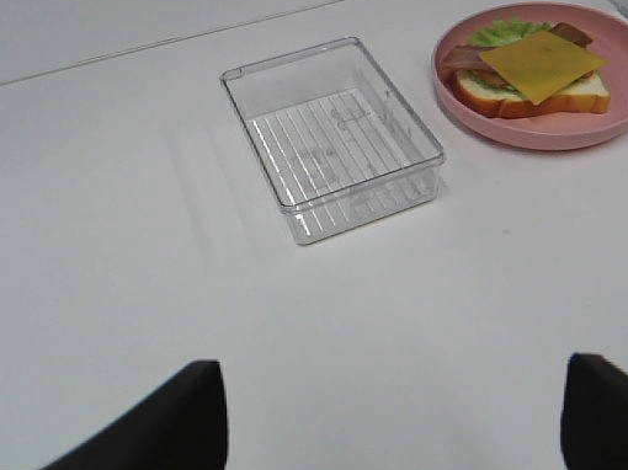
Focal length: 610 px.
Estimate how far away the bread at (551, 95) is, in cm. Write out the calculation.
Actual size ≈ 13.7 cm
Edge pixels: (454, 94), (609, 97)
Size in pixels = √((609 − 454)² + (97 − 94)²) = 155 px
Depth = focal length × actual size / size in pixels = 610 × 13.7 / 155 = 53.9 cm
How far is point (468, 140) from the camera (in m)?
0.55
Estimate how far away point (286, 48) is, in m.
0.65
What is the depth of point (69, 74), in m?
0.63
